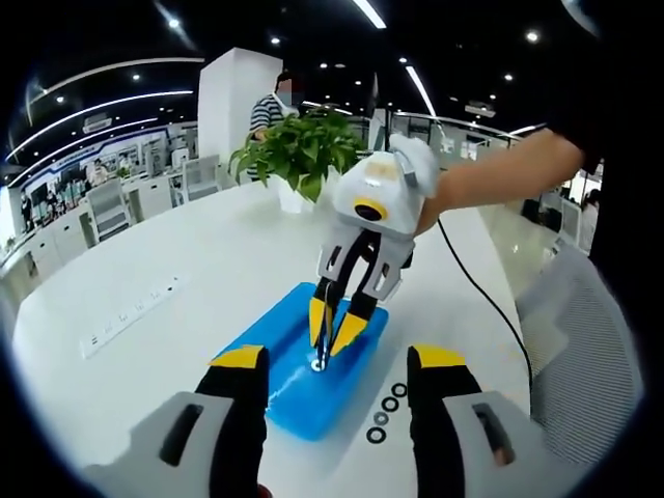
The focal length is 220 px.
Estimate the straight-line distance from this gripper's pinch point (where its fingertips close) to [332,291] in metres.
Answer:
0.09

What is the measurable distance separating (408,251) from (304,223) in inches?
17.59

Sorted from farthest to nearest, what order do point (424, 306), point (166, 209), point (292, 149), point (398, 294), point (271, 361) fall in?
1. point (166, 209)
2. point (292, 149)
3. point (398, 294)
4. point (424, 306)
5. point (271, 361)

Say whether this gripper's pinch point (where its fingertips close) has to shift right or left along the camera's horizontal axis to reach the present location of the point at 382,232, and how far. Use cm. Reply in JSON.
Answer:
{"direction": "right", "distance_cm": 3.9}

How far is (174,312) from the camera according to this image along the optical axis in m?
0.27

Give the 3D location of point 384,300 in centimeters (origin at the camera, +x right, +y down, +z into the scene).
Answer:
(4.3, 4.6, 19.2)

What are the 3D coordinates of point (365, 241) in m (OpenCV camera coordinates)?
(0.030, -0.009, 0.224)

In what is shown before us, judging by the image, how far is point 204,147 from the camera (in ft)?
9.20

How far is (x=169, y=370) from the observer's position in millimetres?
184

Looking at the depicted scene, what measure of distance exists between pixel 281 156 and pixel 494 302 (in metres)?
0.60

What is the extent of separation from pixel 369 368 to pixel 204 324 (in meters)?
0.24

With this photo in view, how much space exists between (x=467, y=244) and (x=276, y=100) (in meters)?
1.41

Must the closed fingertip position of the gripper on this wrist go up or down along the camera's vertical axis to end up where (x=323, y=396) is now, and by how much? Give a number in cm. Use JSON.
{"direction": "down", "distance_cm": 9.5}

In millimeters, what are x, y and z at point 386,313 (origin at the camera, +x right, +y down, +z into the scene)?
(57, 74, 241)

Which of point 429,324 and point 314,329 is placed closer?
point 314,329

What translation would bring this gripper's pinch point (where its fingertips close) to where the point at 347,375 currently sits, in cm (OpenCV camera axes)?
(0.8, 8.1, 10.2)

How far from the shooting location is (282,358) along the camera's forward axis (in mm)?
232

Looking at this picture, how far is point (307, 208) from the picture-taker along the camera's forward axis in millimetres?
684

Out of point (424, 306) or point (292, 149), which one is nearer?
point (424, 306)

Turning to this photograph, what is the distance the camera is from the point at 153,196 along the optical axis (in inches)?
66.98

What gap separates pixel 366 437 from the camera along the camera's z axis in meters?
0.15

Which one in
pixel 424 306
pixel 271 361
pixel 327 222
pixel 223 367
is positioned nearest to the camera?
pixel 223 367

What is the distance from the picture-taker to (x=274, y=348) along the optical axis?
23.9 cm

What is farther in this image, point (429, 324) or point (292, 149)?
point (292, 149)

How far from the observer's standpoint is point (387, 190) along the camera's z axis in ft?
0.49

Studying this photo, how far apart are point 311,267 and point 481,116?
6.49 m

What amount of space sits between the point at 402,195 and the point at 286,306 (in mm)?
189
